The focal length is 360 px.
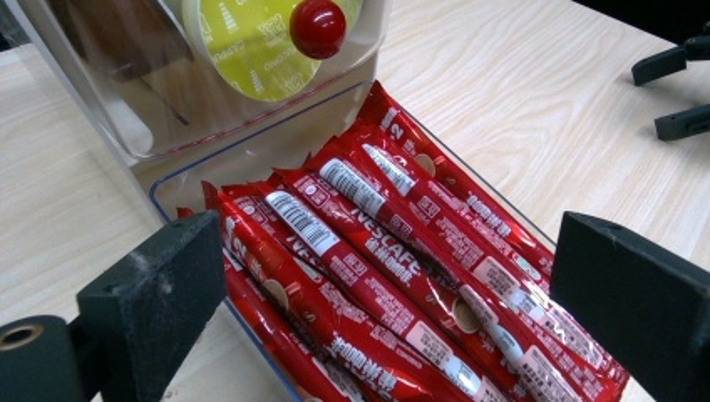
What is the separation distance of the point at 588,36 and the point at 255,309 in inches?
18.89

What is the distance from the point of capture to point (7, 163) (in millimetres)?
238

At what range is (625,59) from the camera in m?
0.395

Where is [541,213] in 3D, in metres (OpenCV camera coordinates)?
(0.130, 0.009, 0.252)

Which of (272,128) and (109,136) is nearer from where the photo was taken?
(109,136)

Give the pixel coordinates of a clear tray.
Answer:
(252, 154)

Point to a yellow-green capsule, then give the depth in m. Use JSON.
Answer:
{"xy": [252, 47], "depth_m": 0.119}

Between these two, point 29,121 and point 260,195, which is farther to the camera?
point 29,121

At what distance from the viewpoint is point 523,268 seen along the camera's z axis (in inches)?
5.89

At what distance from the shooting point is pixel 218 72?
0.116m

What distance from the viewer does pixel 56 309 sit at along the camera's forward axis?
0.186 meters

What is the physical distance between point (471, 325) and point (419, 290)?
0.077 ft

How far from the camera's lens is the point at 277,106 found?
129 mm

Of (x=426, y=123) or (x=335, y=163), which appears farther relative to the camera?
(x=426, y=123)

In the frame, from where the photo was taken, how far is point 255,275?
13.3 cm

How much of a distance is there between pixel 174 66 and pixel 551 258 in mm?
160

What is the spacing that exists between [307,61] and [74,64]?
0.244 ft

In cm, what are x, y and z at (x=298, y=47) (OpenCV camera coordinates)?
(-1.7, -4.6, 10.9)

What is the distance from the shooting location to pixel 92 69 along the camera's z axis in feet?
0.303
